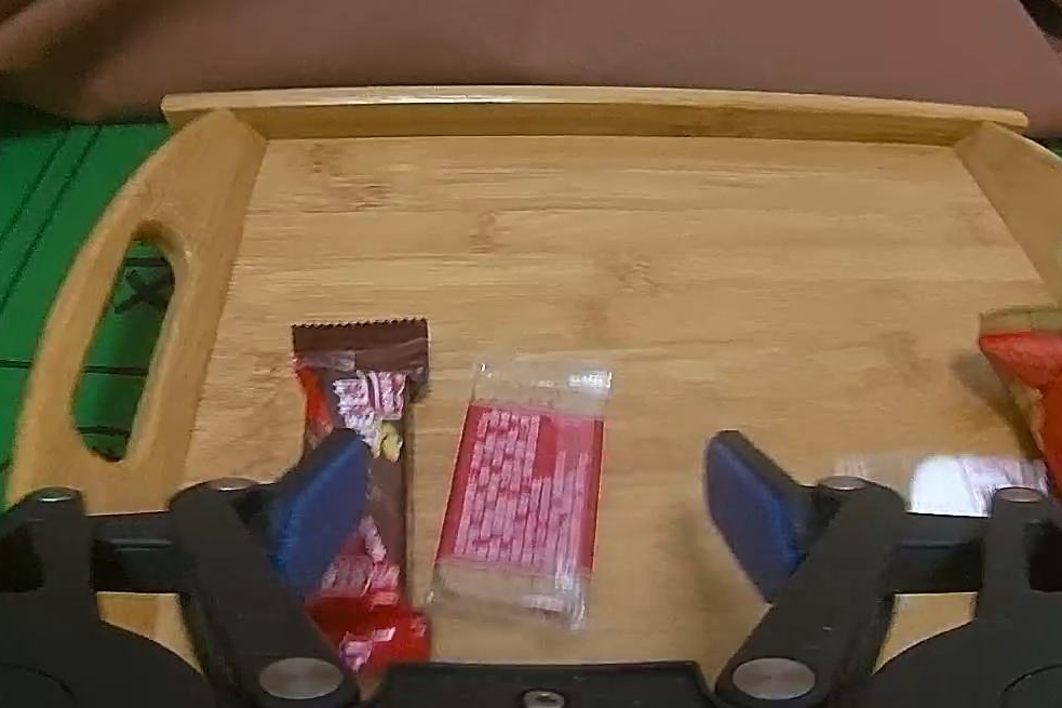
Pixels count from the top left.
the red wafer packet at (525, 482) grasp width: 3.6 centimeters.
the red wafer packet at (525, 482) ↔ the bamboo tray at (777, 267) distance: 12.3 centimeters.
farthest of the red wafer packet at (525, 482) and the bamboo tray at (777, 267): The bamboo tray.
